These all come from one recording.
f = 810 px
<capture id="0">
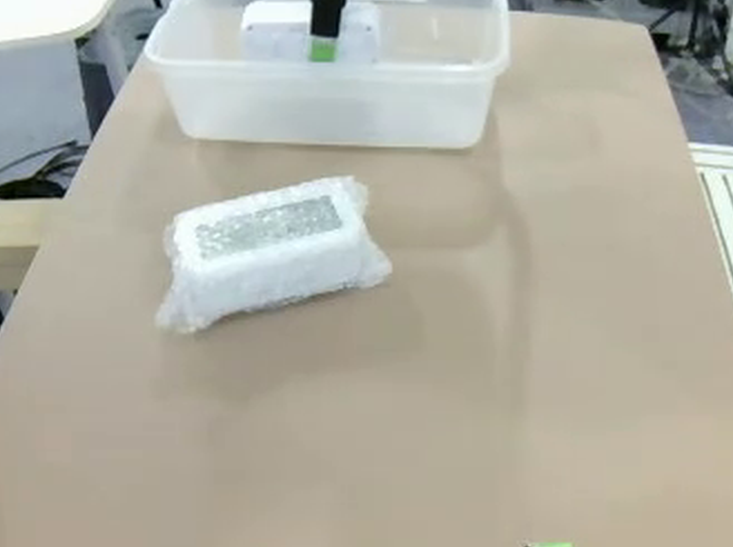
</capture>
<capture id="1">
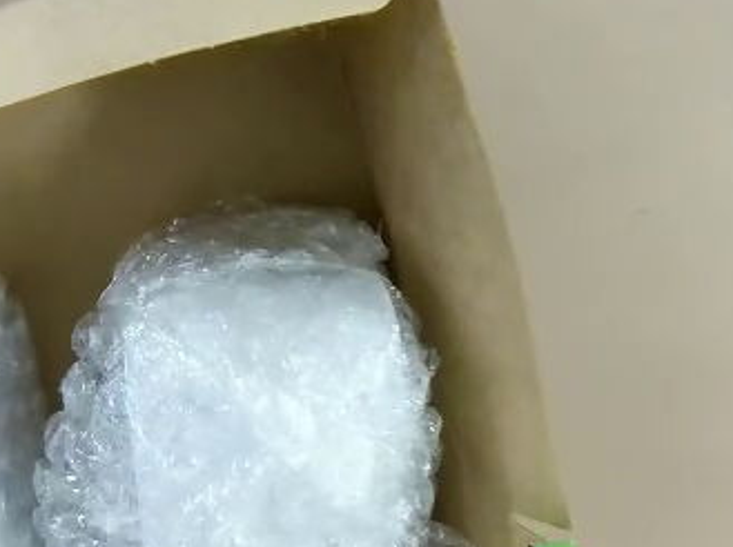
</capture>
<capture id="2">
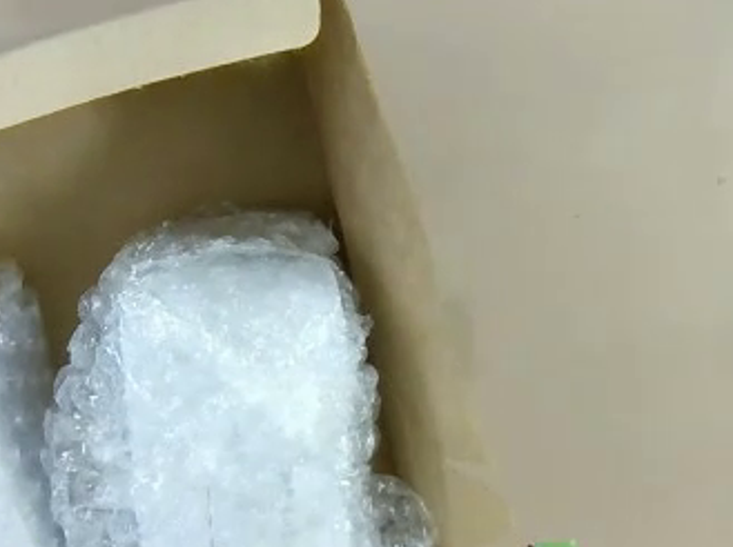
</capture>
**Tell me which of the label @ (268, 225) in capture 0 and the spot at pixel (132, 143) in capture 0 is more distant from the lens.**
spot at pixel (132, 143) in capture 0

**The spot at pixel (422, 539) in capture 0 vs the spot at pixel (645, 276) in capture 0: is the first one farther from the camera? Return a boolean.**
False

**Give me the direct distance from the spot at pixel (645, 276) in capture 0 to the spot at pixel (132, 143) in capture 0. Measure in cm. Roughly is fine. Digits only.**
50

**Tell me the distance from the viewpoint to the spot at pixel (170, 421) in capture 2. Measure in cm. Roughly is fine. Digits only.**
16

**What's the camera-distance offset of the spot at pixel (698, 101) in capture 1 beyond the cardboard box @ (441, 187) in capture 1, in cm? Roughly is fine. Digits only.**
7

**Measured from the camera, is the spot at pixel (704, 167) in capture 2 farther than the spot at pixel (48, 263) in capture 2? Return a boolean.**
True

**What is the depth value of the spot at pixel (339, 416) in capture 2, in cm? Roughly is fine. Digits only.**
17

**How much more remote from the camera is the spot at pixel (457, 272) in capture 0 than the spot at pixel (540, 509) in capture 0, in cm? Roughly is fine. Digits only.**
15

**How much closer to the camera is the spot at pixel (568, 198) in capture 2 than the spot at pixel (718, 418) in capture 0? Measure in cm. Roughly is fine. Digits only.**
30

